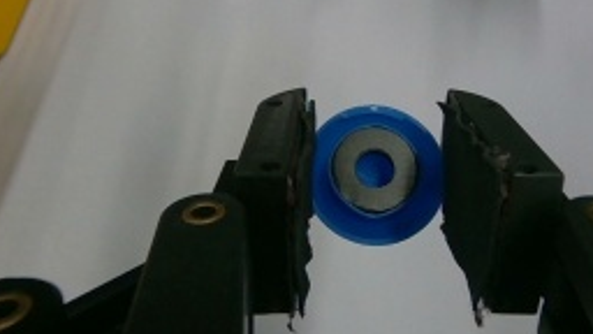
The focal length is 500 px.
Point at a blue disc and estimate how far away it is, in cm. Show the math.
Location: (367, 226)
Edges: (377, 105), (377, 244)
Size in pixels = 244 - 105 = 139 px
Real size ≈ 2.5 cm
Depth = focal length × real size / size in pixels = 500 × 2.5 / 139 = 9.0 cm
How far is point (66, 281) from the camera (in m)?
0.237
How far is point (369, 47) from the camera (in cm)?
29.1
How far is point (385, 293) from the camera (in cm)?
23.1
